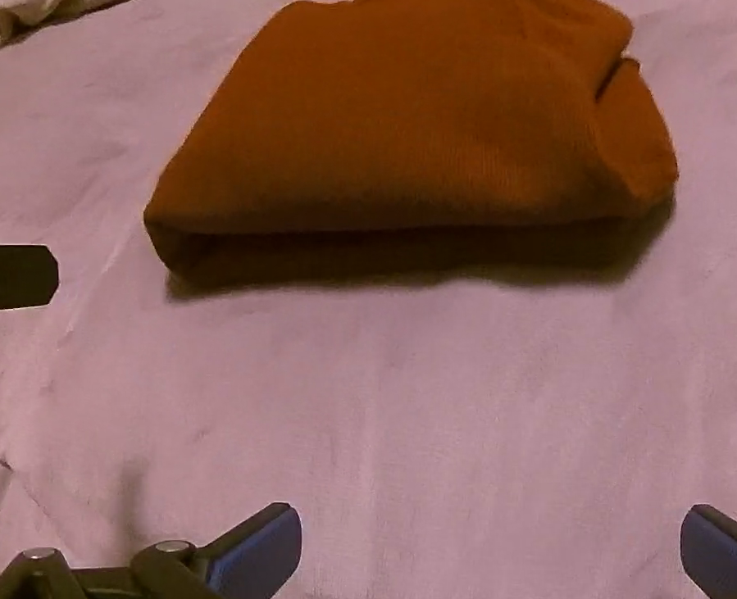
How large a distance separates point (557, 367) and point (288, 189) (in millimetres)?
131

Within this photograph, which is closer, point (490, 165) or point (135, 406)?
point (490, 165)

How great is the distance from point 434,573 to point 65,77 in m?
0.617

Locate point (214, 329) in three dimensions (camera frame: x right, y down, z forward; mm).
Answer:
(-71, 13, 274)

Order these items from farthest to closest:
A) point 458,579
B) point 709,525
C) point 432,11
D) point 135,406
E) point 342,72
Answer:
1. point 432,11
2. point 342,72
3. point 135,406
4. point 458,579
5. point 709,525

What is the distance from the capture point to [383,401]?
0.225 metres

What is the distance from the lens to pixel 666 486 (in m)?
0.174

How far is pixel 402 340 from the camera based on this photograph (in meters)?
0.240

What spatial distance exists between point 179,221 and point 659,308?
212mm

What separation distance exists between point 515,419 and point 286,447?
0.086m

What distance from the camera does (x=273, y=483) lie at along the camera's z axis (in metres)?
0.217

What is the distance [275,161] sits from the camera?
0.851 ft

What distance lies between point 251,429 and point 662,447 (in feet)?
0.504

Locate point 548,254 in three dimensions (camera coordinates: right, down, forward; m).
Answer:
(0.074, -0.020, 0.246)

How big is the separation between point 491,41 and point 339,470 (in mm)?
211

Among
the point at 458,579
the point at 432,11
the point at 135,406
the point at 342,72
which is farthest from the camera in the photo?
the point at 432,11

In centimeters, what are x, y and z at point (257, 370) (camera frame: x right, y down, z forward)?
(-4.7, 2.9, 25.2)

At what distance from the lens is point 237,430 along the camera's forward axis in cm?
23.6

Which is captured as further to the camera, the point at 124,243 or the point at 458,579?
the point at 124,243

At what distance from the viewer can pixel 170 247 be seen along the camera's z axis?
29.2cm

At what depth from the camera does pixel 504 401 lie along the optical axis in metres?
0.211

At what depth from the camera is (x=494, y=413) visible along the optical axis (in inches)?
8.24

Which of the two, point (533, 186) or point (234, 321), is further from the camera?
point (234, 321)
